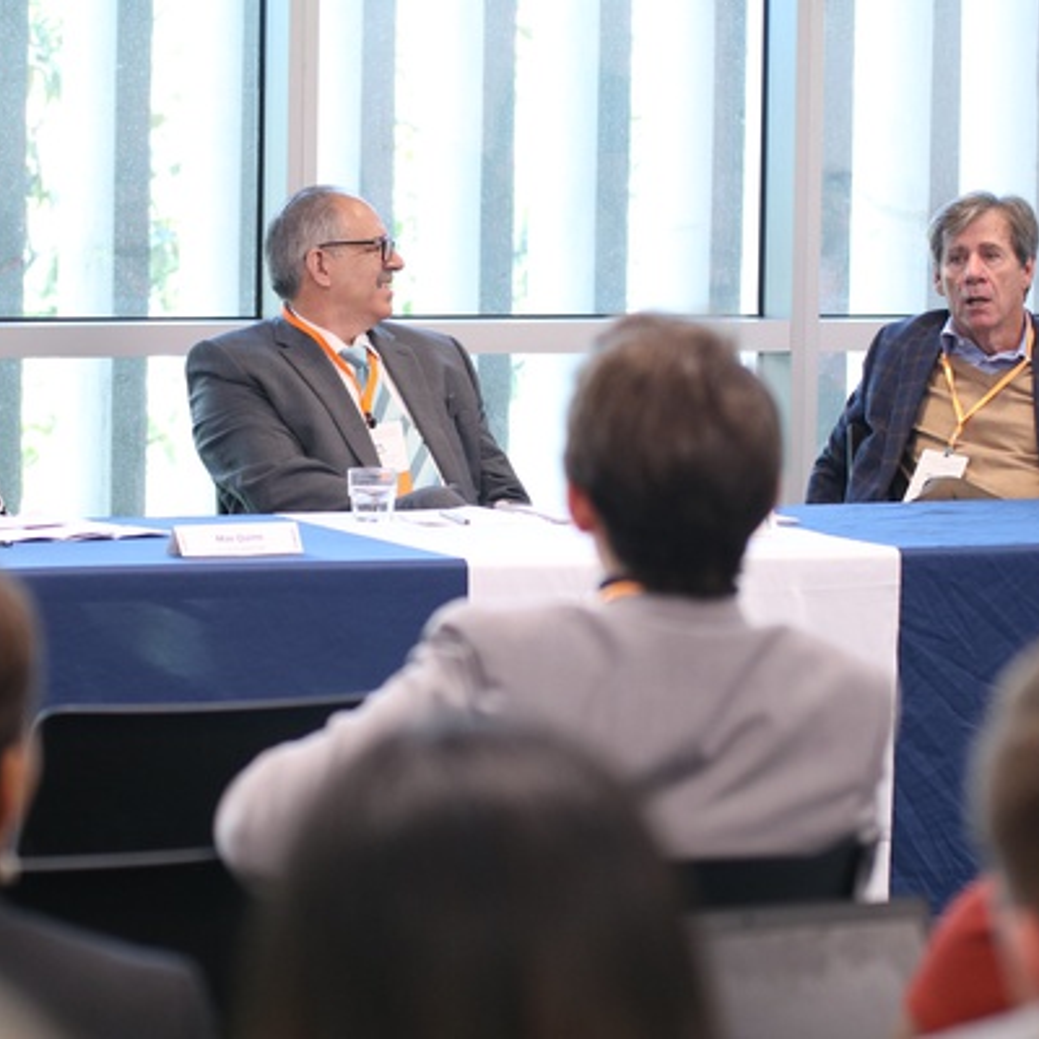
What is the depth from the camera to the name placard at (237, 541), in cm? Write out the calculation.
Edges: (171, 544), (302, 538)
True span across the view: about 21.5 cm
Apparent span = sqrt((302 - 171)^2 + (544 - 538)^2) = 131 px
Focal length: about 3950 px
Depth = focal length * true span / apparent span = 3950 * 21.5 / 131 = 648.3 cm
